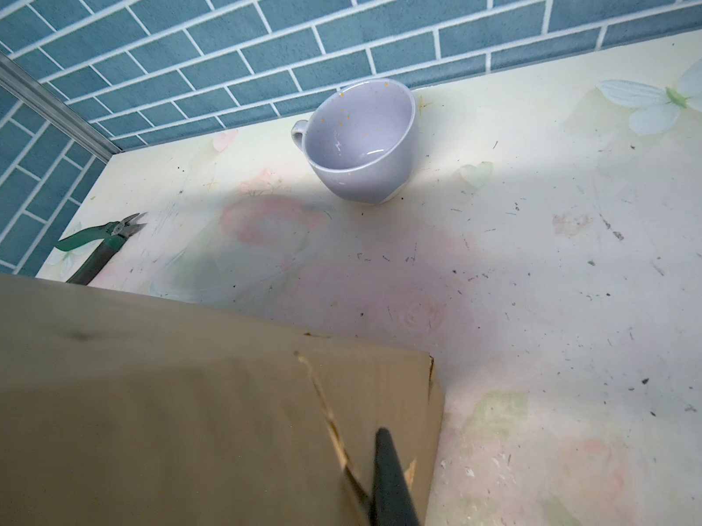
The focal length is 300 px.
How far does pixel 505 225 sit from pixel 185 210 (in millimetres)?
465

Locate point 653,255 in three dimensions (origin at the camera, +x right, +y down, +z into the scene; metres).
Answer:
(0.240, -0.006, 0.223)

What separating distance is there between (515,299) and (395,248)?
121mm

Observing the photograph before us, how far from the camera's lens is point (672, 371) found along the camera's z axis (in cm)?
18.8

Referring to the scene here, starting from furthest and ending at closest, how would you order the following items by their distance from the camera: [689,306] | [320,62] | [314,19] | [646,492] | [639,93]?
1. [320,62]
2. [314,19]
3. [639,93]
4. [689,306]
5. [646,492]

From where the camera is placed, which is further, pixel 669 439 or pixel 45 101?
pixel 45 101

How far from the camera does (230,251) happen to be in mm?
404

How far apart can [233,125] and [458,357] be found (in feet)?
1.888

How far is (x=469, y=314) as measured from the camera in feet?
0.832

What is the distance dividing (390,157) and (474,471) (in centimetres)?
24.3

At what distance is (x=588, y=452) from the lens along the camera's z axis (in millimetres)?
185

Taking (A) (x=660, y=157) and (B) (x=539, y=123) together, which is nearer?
(A) (x=660, y=157)

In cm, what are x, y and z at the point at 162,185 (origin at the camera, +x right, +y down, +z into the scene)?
(-33.2, -12.8, 54.7)

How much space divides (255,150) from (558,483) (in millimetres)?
523

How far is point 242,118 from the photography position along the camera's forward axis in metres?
0.575

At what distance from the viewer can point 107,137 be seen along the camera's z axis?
0.692 metres

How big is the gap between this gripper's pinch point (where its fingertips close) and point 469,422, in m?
0.161

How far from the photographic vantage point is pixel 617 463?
0.178 meters

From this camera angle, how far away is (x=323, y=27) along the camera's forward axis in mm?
420

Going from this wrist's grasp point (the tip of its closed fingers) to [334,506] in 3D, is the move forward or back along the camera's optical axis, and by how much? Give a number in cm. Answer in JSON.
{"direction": "back", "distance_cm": 2.7}

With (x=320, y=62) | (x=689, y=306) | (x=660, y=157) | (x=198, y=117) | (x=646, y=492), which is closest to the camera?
(x=646, y=492)

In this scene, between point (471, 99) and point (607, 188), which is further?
point (471, 99)

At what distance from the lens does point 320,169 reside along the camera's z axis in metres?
0.286

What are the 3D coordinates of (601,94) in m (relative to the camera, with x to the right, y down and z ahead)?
(0.268, -0.168, 0.308)

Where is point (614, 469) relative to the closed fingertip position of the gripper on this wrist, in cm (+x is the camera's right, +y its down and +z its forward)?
(16.3, 7.0, 8.3)

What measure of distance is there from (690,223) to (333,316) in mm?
310

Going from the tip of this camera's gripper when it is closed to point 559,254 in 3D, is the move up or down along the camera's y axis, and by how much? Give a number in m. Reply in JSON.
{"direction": "up", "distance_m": 0.060}
